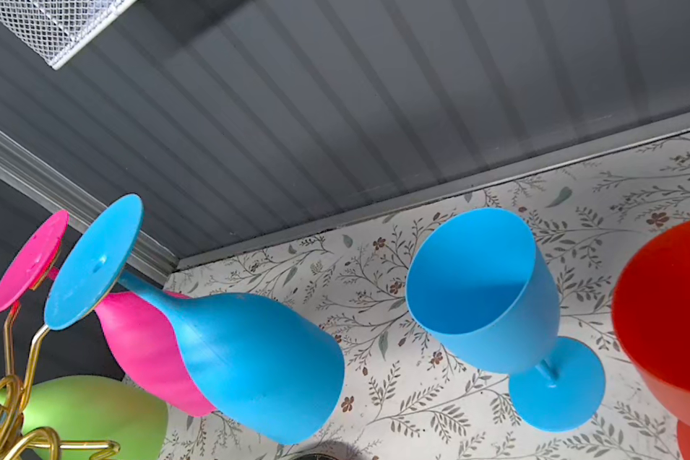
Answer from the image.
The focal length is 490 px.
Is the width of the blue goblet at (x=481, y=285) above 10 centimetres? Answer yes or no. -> No.
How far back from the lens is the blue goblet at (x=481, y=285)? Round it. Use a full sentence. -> The blue goblet at (x=481, y=285) sits 34 centimetres from the camera.
